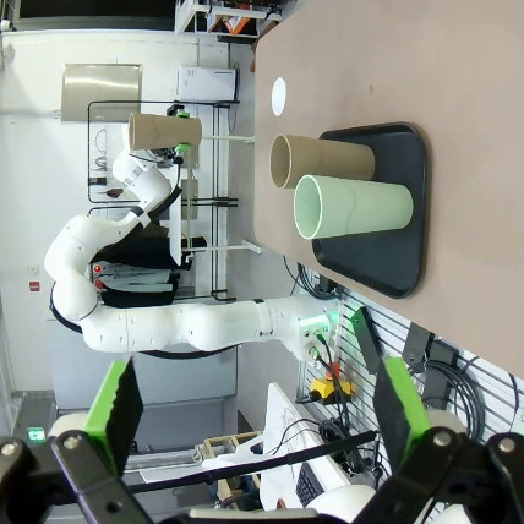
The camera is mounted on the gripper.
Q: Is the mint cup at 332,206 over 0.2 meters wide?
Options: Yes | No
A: No
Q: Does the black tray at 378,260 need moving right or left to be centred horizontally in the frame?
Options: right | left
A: left
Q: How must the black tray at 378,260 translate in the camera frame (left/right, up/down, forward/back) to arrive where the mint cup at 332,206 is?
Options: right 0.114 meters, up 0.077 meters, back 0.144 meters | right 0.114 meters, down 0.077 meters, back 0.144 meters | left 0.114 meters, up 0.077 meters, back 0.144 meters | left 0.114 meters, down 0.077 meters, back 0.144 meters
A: left 0.114 meters, up 0.077 meters, back 0.144 meters
